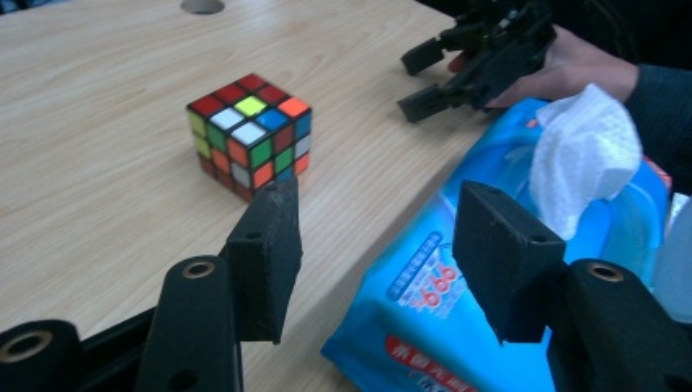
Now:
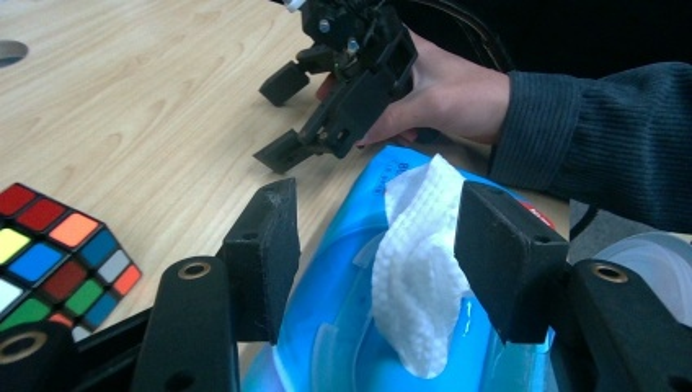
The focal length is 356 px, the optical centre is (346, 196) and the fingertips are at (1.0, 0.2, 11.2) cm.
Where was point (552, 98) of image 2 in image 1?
[679, 88]
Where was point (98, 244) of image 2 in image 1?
[303, 122]
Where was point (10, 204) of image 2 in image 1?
[250, 84]
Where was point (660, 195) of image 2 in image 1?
out of view
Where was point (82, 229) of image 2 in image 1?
[298, 107]
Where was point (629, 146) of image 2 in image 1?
out of view
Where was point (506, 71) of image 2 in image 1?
[636, 62]
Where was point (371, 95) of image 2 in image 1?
[514, 61]
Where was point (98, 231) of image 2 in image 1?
[307, 112]
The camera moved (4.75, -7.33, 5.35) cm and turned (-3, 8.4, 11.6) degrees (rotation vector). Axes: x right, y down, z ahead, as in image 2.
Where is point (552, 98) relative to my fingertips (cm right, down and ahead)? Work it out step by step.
Same point in image 1: (679, 88)
Lens distortion: small
Without the rotation = (679, 88) rotated by (3, -8.4, -11.6) degrees = (572, 26)
Disparity in y = 26 - 98 = -72 px
Pixels from centre = 26 - 196 = -170 px
Depth = (focal length * move down - pixels from centre * move ahead) / disparity = (356 * (-7.33) - (-170) * 5.35) / (-72) = (-2609.48 - (-909.5)) / (-72) = -1699.98 / (-72) = 23.6 cm
Right of the camera = (x - centre x) * depth / focal length = (552 - 346) * 23.6 / 356 = 13.7 cm
Down from the camera = (y - centre y) * depth / focal length = (98 - 196) * 23.6 / 356 = -6.5 cm
Offset = (right, down, depth) - fingertips = (13.7, -6.5, 23.6) - (1.0, 0.2, 11.2) = (12.7, -6.7, 12.4) cm
Between the fingers? no
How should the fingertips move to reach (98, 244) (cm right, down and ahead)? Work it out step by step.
Same point in image 1: (303, 122)
Lens distortion: small
Without the rotation = (303, 122) rotated by (3, -8.4, -11.6) degrees = (231, 116)
Disparity in x = 231 - 98 = 133 px
Pixels from centre = 231 - 346 = -115 px
Depth = (focal length * move right - pixels from centre * move ahead) / disparity = (356 * 4.75 - (-115) * 5.35) / 133 = (1691 - (-615.25)) / 133 = 2306.25 / 133 = 17.3 cm
Right of the camera: about -12.2 cm
Down from the camera: about 2.3 cm
Offset = (right, down, depth) - fingertips = (-12.2, 2.3, 17.3) - (1.0, 0.2, 11.2) = (-13.2, 2.1, 6.1) cm
Between the fingers? no
